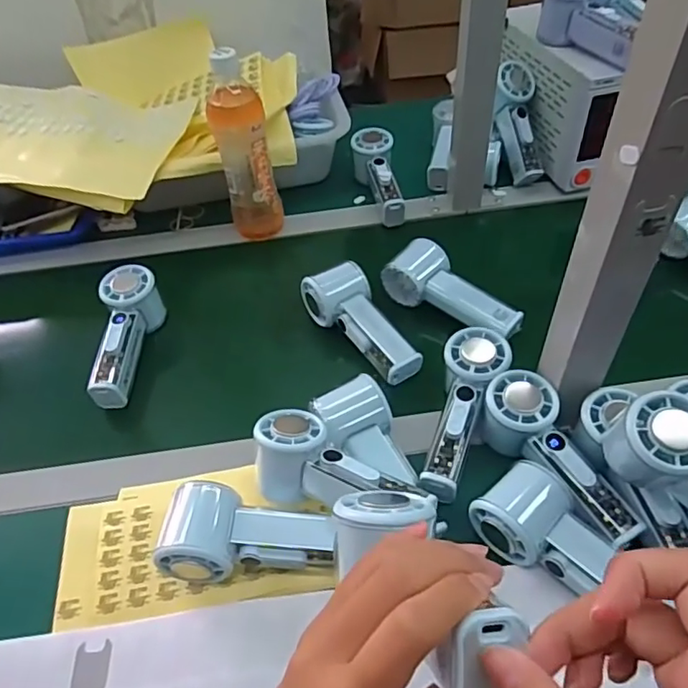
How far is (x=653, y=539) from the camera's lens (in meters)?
0.405

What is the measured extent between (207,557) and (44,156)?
54.6 cm

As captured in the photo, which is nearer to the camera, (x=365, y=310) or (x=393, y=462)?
(x=393, y=462)

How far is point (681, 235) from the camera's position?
2.059 ft

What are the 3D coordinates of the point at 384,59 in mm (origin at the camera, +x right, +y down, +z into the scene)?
(163, -1138, 2234)

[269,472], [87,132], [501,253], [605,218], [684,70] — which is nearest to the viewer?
[684,70]

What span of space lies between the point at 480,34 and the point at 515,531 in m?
0.482

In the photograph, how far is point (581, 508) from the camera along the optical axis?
425 millimetres

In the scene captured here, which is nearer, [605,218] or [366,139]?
[605,218]

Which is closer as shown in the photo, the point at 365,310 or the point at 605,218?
the point at 605,218

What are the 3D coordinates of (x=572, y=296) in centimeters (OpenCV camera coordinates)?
(17.0, -3.6, 41.7)

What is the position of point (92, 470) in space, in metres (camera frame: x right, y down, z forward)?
(-0.248, 0.125, 0.550)

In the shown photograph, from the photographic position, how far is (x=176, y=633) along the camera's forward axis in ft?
1.291

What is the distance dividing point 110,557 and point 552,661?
1.187 feet

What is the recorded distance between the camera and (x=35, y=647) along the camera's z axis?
1.307ft

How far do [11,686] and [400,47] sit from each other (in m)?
2.333

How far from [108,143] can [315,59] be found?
36.4cm

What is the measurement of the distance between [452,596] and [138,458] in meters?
0.434

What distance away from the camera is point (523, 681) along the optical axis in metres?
0.185

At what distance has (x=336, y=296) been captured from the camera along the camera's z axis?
58.1 centimetres

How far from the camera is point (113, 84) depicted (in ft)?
2.714

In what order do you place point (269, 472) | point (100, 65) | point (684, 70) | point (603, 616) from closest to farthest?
point (603, 616)
point (684, 70)
point (269, 472)
point (100, 65)

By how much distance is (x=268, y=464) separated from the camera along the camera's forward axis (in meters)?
0.440
